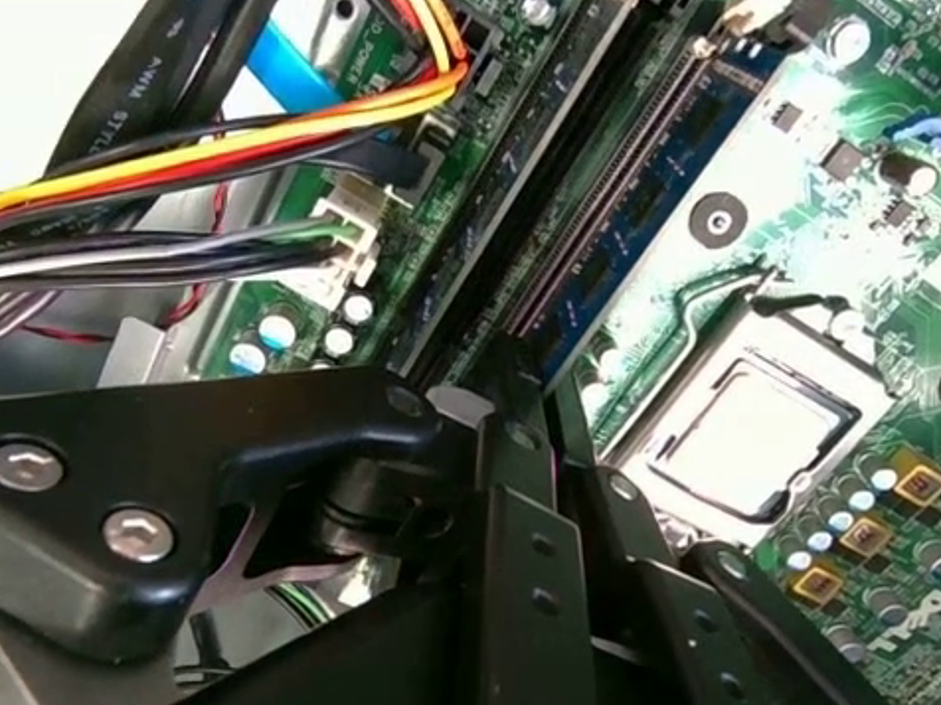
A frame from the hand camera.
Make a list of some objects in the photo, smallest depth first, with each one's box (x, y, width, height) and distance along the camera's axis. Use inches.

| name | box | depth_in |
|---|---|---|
| blue cable | [247, 24, 95, 91] | 4.4 |
| white power connector | [279, 176, 106, 136] | 5.6 |
| blue RAM stick | [528, 41, 259, 340] | 5.6 |
| black cable | [749, 294, 101, 22] | 6.6 |
| black cable | [188, 612, 43, 57] | 9.2 |

